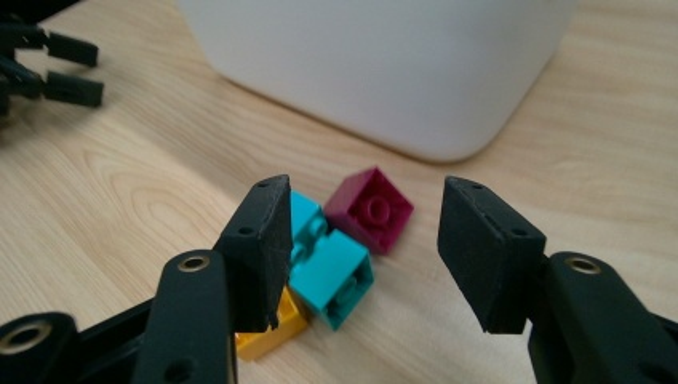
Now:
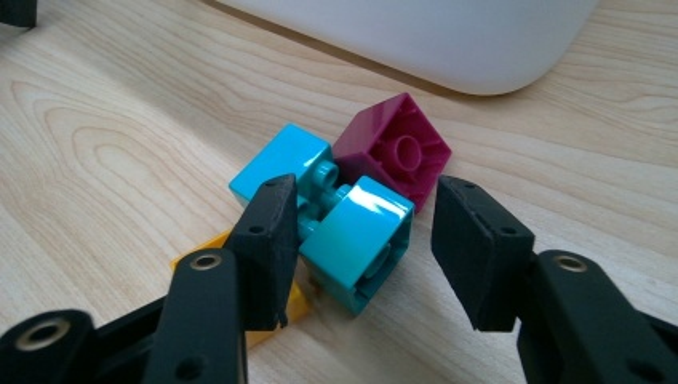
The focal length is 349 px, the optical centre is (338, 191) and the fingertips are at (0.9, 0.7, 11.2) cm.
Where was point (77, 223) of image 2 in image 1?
[137, 262]
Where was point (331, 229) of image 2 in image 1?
[313, 265]
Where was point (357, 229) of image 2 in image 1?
[332, 261]
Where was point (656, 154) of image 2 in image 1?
[571, 206]
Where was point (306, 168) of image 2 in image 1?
[304, 223]
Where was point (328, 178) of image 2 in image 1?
[320, 230]
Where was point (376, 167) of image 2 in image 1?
[353, 223]
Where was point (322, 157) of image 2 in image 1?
[315, 214]
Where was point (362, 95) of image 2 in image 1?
[351, 160]
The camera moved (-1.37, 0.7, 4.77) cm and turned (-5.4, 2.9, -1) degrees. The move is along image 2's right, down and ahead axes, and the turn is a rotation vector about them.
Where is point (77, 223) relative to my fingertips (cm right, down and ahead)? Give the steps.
In image 1: (137, 262)
Lens distortion: small
Without the rotation = (137, 262) rotated by (5.4, -2.9, 1) degrees = (115, 226)
Shift in x = 115 − 77 = 38 px
Pixels from centre = 115 − 338 = -223 px
Depth = (focal length × move right − pixels from centre × move ahead) ÷ shift = (349 × (-1.37) − (-223) × 4.77) ÷ 38 = (-478.13 − (-1063.71)) ÷ 38 = 585.58 ÷ 38 = 15.4 cm
Right of the camera ≈ -11.7 cm
Down from the camera ≈ 1.4 cm
Offset = (right, down, depth) − fingertips = (-11.7, 1.4, 15.4) − (0.9, 0.7, 11.2) = (-12.6, 0.7, 4.2) cm
Would closing now pinch that exact spot? no
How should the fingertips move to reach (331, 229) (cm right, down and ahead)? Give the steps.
In image 1: (313, 265)
Lens distortion: small
Without the rotation = (313, 265) rotated by (5.4, -2.9, 1) degrees = (295, 231)
Shift in x = 295 − 331 = -36 px
Pixels from centre = 295 − 338 = -43 px
Depth = (focal length × move right − pixels from centre × move ahead) ÷ shift = (349 × (-1.37) − (-43) × 4.77) ÷ (-36) = (-478.13 − (-205.11)) ÷ (-36) = -273.02 ÷ (-36) = 7.6 cm
Right of the camera = (x − centre x) × depth ÷ focal length = (331 − 338) × 7.6 ÷ 349 = -0.2 cm
Down from the camera = (y − centre y) × depth ÷ focal length = (229 − 191) × 7.6 ÷ 349 = 0.8 cm
Offset = (right, down, depth) − fingertips = (-0.2, 0.8, 7.6) − (0.9, 0.7, 11.2) = (-1.1, 0.1, -3.6) cm
Would closing now pinch that exact spot? maybe
